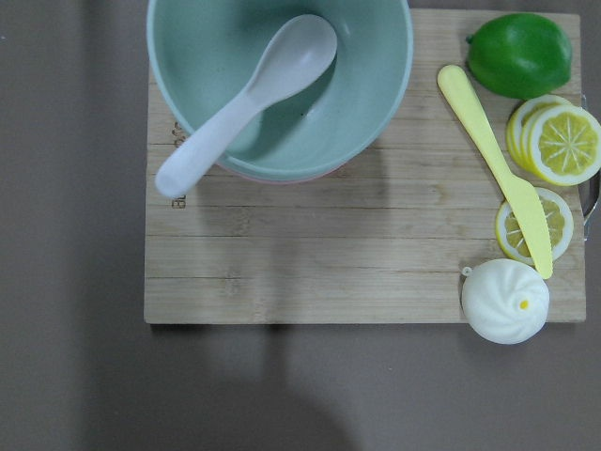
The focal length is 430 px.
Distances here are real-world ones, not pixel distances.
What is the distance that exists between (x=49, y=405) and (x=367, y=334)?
242 millimetres

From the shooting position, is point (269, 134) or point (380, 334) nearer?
point (269, 134)

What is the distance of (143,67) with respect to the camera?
332 millimetres

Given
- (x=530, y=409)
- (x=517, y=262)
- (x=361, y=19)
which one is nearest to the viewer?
(x=361, y=19)

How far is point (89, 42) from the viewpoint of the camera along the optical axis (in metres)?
0.332

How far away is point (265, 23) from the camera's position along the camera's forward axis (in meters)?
0.273

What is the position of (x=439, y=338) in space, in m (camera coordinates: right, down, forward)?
(0.105, 0.088, 0.332)

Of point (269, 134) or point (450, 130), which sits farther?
point (450, 130)

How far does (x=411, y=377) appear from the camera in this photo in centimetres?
32.9

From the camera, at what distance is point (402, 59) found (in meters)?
0.238

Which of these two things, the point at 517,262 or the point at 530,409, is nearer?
the point at 517,262

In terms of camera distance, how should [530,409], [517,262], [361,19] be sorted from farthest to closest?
[530,409] > [517,262] > [361,19]

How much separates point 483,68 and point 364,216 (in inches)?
5.38

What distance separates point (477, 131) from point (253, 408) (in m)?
0.268

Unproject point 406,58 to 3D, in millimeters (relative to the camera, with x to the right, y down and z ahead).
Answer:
(57, -90, 235)

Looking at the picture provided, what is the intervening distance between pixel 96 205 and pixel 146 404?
15.3cm

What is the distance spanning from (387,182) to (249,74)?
0.426 feet

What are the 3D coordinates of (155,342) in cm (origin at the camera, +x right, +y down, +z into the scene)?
(-10.9, 8.8, 32.4)

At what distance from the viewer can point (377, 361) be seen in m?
0.329

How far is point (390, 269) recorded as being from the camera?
1.075 feet

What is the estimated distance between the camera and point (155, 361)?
0.324 m

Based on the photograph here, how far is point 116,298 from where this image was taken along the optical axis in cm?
32.4

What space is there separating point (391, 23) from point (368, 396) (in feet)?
0.842
